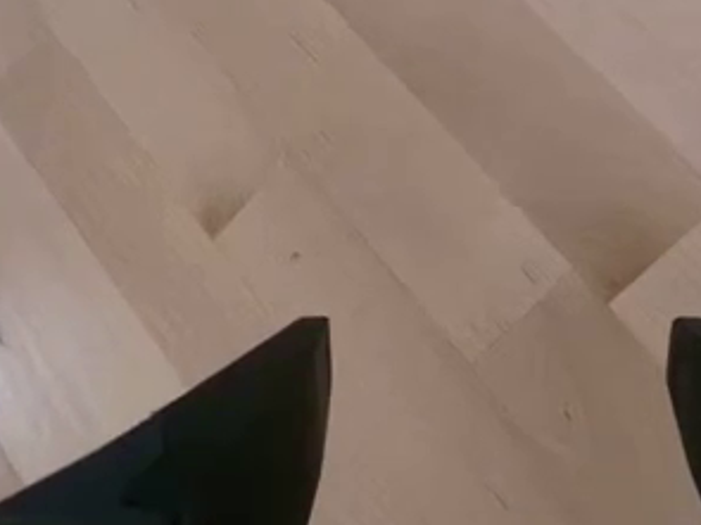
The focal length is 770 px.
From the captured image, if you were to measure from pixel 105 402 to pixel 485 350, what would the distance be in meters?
0.162

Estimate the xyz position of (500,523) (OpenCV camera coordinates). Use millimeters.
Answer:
(48, 83, 246)

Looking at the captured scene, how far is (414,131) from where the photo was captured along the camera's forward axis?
257 millimetres

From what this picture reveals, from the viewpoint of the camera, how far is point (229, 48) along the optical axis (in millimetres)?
292

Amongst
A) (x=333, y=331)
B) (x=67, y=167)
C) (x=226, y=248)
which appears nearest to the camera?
(x=333, y=331)

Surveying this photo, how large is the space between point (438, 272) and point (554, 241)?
0.133 ft

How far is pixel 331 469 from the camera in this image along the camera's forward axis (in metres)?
0.275

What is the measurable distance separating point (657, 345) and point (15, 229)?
0.875 ft

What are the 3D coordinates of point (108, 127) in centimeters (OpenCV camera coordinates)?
(-9.7, -5.5, 32.0)

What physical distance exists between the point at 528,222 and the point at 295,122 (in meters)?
0.094

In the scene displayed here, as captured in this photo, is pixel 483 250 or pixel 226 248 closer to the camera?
pixel 483 250

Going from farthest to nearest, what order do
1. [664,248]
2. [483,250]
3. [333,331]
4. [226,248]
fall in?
[226,248]
[333,331]
[483,250]
[664,248]

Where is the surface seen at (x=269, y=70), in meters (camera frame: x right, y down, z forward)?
(-0.029, -0.071, 0.284)

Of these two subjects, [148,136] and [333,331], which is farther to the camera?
[148,136]

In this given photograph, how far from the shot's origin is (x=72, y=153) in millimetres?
329

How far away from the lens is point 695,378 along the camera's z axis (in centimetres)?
9.5

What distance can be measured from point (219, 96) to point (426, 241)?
10.1cm

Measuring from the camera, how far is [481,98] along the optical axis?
9.68 inches

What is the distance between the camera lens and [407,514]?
0.261 m

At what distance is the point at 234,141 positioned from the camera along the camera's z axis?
0.292 m

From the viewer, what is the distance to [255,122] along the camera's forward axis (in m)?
0.287

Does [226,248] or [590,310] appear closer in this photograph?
[590,310]

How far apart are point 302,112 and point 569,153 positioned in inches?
3.85
